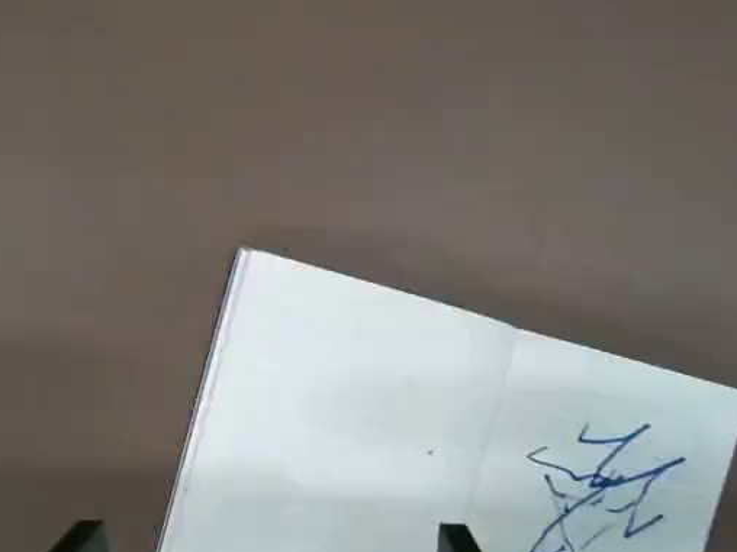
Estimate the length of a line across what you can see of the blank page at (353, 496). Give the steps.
Physical size ≈ 13.4 cm
Edges: (183, 454), (446, 520)
Apparent size = √((446 − 183)² + (520 − 454)²) = 271 px
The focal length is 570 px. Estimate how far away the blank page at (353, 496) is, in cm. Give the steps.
Distance = focal length × physical size / apparent size = 570 × 13.4 / 271 = 28.2 cm
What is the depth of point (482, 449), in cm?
28.0
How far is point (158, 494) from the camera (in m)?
0.273
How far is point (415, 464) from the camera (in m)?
0.278
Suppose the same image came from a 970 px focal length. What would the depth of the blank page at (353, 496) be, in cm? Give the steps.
Distance = focal length × physical size / apparent size = 970 × 13.4 / 271 = 48.0 cm
